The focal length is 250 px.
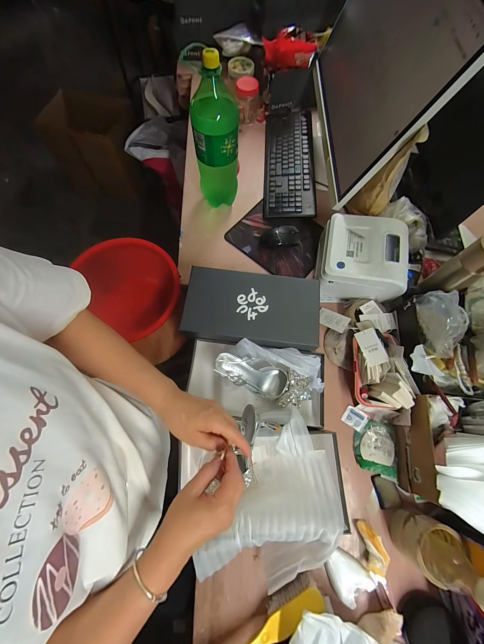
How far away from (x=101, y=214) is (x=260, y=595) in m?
1.93

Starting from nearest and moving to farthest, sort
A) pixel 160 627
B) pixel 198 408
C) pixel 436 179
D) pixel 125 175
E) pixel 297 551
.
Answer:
pixel 198 408
pixel 297 551
pixel 436 179
pixel 160 627
pixel 125 175

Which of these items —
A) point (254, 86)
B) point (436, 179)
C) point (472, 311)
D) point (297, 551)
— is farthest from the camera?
point (254, 86)

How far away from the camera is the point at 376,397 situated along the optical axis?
1.653ft

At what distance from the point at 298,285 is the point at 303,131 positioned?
24.53 inches

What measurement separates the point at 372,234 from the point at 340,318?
0.20 m

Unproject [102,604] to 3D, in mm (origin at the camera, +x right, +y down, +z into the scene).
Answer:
(-144, 292, 256)

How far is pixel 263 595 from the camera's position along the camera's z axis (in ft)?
1.49

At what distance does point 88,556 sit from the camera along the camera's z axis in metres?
0.25

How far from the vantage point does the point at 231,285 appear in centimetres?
56.1

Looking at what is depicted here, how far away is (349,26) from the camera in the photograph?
0.71 metres

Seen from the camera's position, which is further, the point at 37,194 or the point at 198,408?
the point at 37,194

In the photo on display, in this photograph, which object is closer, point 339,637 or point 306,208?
point 339,637

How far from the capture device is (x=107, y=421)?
0.970ft

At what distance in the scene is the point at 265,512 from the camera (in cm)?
43.0

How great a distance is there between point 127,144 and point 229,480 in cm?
135.4

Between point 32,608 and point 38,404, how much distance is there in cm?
13.8

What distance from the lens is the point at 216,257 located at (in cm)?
70.7

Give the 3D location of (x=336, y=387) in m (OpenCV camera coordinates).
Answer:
(0.221, 0.153, 0.580)

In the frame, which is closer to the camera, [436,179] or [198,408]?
[198,408]

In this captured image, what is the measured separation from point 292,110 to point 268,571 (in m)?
1.26

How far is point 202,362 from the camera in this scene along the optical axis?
1.952ft

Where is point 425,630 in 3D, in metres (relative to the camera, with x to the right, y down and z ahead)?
(0.308, 0.517, 0.415)
